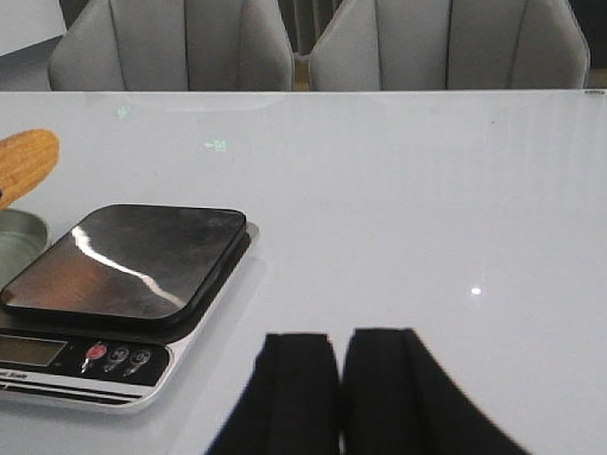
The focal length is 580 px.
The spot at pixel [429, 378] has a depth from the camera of 3.7 inches.
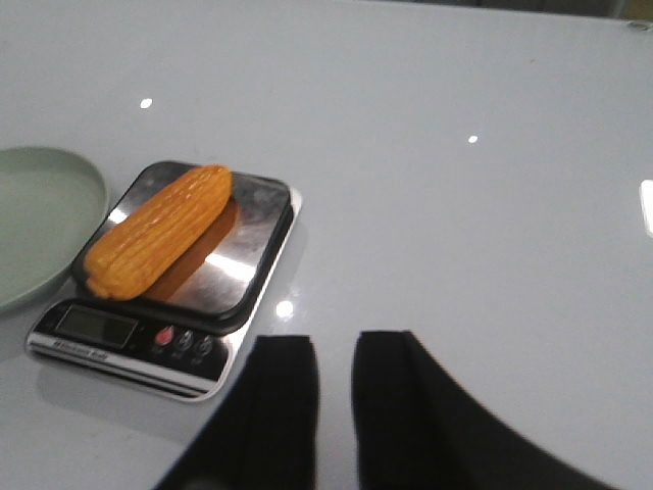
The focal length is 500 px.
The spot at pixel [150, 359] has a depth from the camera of 13.2 inches.
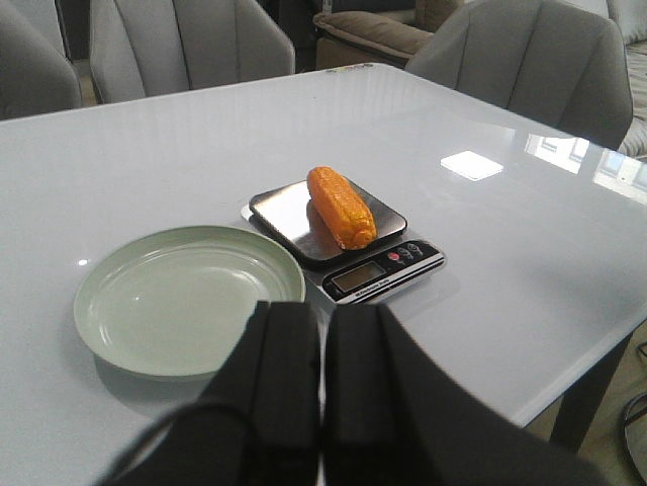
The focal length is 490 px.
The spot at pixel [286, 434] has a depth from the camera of 2.9 inches.
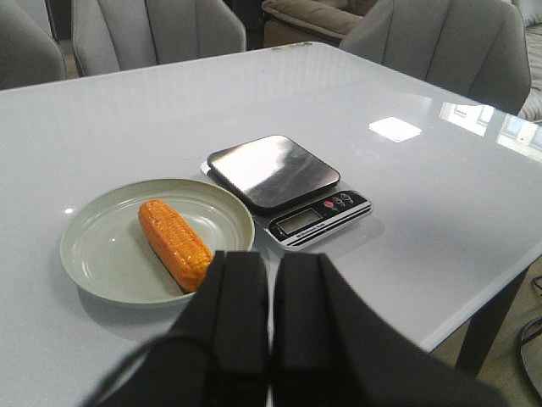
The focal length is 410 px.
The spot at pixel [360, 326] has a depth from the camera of 3.0 inches.
